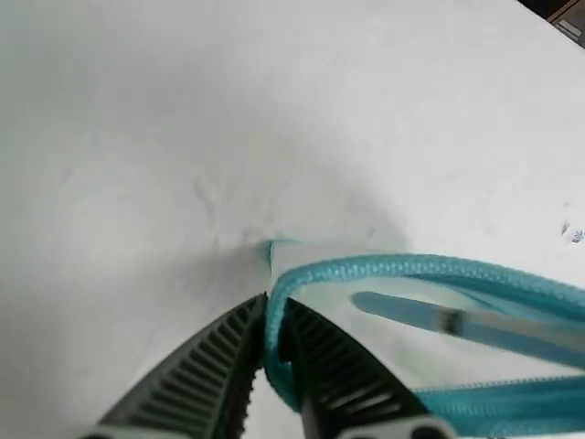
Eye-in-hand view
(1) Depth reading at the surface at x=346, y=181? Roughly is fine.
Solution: ~316 millimetres
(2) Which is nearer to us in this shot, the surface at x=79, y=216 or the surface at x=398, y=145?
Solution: the surface at x=79, y=216
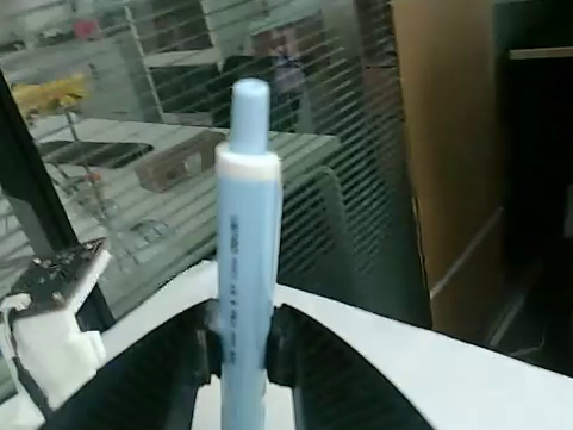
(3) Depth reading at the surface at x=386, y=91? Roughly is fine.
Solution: ~1103 millimetres
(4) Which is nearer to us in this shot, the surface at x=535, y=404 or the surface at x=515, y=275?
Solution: the surface at x=535, y=404
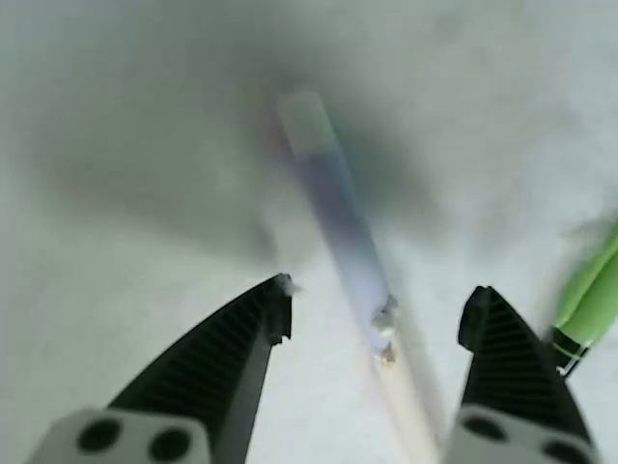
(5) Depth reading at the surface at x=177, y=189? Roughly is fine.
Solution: ~158 millimetres
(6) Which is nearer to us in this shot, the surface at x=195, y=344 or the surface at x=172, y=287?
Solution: the surface at x=195, y=344
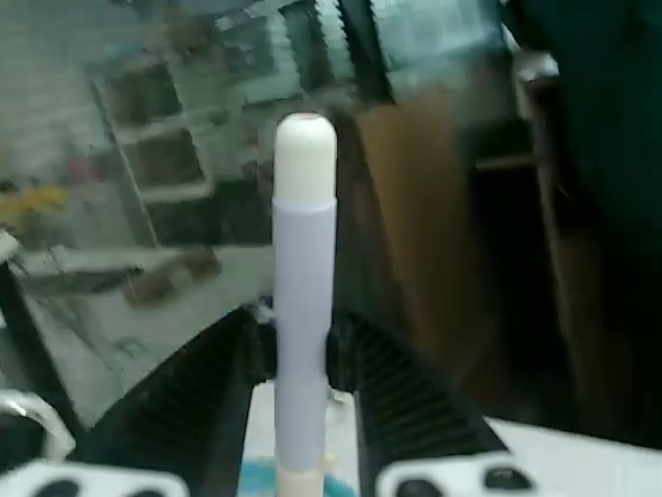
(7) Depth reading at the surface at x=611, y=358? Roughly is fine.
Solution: ~1055 millimetres
